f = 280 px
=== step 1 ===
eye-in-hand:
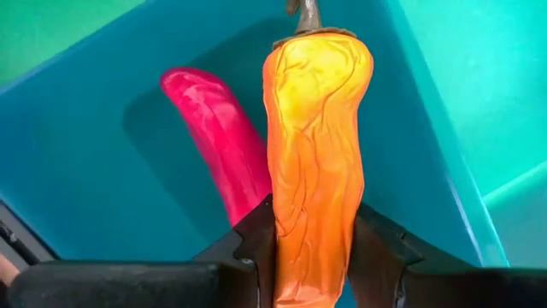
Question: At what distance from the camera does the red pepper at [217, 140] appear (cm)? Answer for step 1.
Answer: 12.2 cm

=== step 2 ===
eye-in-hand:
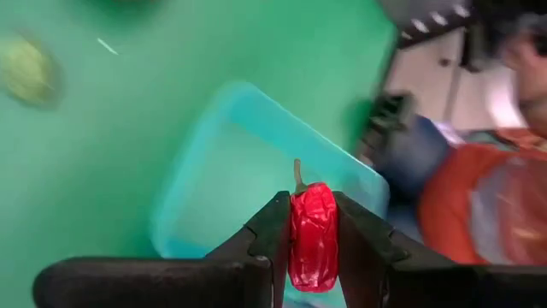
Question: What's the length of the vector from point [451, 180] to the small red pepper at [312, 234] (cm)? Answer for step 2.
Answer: 69.7 cm

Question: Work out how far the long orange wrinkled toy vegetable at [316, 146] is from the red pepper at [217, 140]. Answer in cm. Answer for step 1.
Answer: 5.8 cm

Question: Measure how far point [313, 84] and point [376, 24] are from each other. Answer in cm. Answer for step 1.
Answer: 9.9 cm

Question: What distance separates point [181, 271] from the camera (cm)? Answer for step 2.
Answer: 3.6 cm

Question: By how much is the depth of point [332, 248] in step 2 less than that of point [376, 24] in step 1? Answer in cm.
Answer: 6.0 cm

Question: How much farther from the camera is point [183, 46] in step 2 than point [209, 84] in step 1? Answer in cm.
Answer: 11.6 cm

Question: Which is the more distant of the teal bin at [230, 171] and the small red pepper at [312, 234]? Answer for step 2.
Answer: The teal bin

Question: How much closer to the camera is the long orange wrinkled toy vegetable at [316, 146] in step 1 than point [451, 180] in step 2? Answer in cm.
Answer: 57.6 cm

